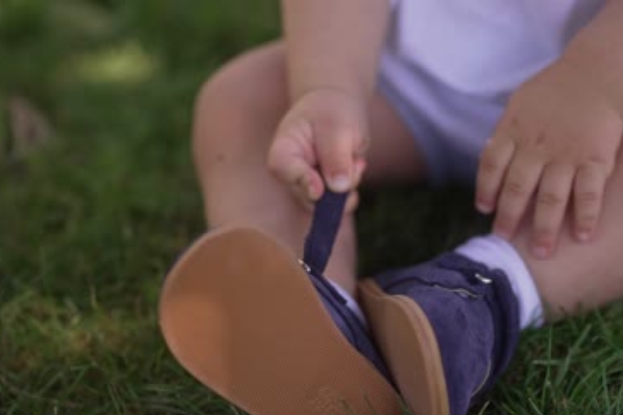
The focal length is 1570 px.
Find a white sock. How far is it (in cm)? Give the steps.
Position in the image: (512, 270)
Edges: (479, 237), (541, 324)
Size in the image = sqrt((541 - 479)**2 + (324 - 237)**2) = 107 px
Real size ~ 5.7 cm
Distance from the camera = focal length * real size / size in the image = 1570 * 5.7 / 107 = 83.6 cm
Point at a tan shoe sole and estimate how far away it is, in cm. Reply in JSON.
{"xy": [409, 355], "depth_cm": 74.2}
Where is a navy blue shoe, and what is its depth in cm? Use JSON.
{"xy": [443, 333], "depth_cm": 74.5}
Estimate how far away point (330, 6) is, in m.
0.892
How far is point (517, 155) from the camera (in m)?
0.836
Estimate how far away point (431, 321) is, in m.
0.746
